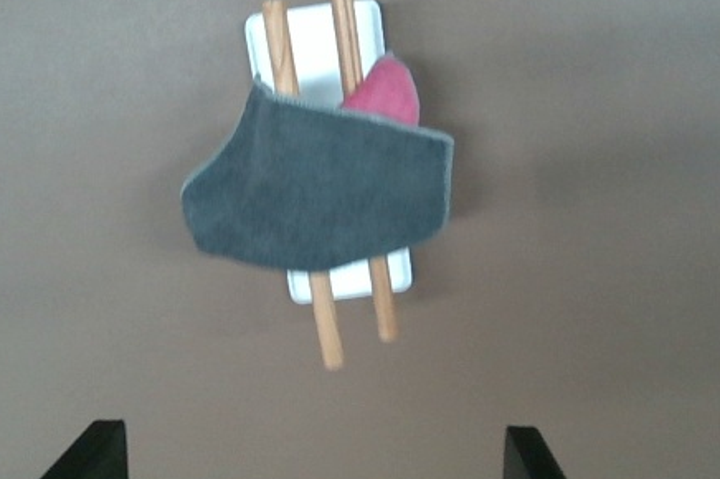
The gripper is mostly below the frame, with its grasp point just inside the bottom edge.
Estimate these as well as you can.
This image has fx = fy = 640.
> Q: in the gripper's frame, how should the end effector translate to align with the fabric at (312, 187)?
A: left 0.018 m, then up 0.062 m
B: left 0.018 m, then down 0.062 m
A
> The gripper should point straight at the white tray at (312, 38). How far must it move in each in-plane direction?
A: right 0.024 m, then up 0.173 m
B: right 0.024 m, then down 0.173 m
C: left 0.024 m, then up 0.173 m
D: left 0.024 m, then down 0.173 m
C
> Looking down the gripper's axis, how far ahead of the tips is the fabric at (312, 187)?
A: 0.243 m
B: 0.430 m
A
